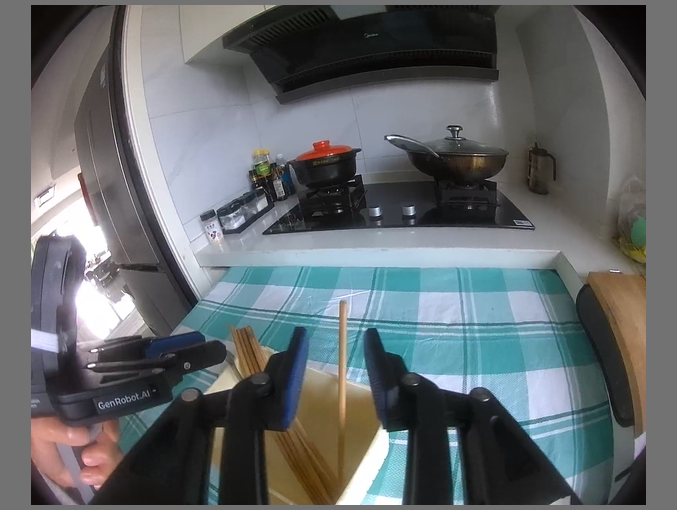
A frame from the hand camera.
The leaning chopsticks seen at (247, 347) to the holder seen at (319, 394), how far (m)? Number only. 0.09
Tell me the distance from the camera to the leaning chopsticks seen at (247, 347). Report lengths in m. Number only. 0.22
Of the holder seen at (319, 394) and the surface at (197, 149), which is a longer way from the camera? surface at (197, 149)
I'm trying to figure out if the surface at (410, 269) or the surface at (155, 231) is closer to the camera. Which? surface at (410, 269)
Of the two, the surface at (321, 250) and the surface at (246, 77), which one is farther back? surface at (246, 77)
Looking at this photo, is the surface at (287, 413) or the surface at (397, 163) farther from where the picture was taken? surface at (397, 163)
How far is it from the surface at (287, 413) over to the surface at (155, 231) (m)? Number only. 0.81
